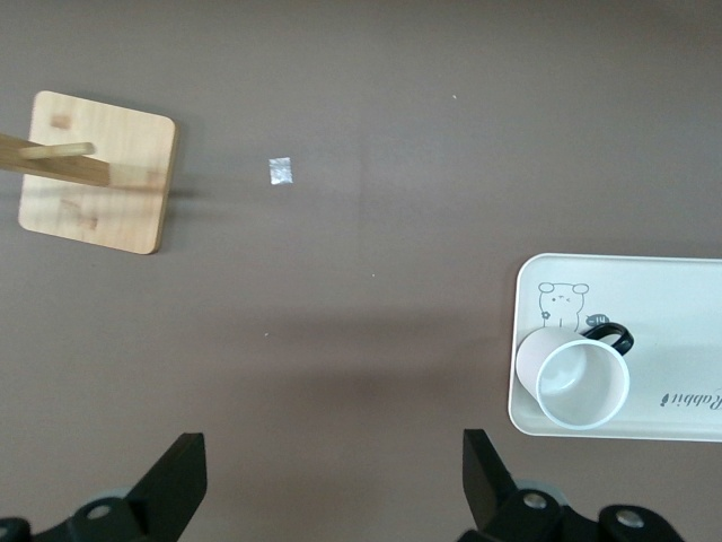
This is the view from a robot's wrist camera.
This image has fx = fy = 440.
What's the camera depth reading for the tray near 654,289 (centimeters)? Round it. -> 51
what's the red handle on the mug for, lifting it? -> the mug's handle is actually black, and it's there for holding the mug.
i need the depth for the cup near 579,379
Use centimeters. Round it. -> 52
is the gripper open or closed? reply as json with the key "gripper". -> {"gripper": "open"}
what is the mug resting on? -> a white tray
